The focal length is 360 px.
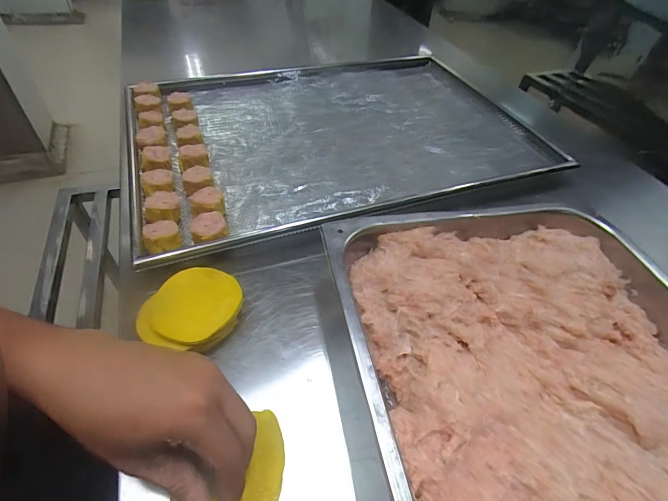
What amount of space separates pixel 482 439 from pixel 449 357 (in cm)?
6.1

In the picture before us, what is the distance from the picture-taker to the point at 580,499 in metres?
0.24

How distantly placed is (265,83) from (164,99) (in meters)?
0.19

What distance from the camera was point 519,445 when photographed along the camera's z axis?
257 mm

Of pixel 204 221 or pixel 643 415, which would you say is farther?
pixel 204 221

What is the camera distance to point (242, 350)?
33.0cm

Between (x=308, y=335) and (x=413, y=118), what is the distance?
1.542 ft

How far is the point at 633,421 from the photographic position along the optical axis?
258mm

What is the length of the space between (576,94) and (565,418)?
1.65m

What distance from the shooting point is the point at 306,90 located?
684 millimetres

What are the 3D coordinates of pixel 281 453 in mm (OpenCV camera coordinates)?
(-40, 156, 275)

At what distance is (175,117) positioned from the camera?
0.55 m

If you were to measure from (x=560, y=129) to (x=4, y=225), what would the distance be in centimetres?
253.1

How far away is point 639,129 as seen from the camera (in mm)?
1510

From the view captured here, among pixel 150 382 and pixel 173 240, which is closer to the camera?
pixel 150 382

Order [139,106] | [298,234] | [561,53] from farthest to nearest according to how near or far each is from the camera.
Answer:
[561,53] → [139,106] → [298,234]

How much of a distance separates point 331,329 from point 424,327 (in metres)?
0.09

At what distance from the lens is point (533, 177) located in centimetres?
52.6

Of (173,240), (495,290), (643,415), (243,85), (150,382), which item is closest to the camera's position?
(150,382)

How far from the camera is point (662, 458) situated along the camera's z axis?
253 mm

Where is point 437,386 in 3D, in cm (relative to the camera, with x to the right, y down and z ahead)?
(8.0, 10.5, 27.7)

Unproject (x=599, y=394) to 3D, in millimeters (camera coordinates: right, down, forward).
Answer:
(204, 111, 274)

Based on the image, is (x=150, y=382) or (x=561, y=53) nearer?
(x=150, y=382)
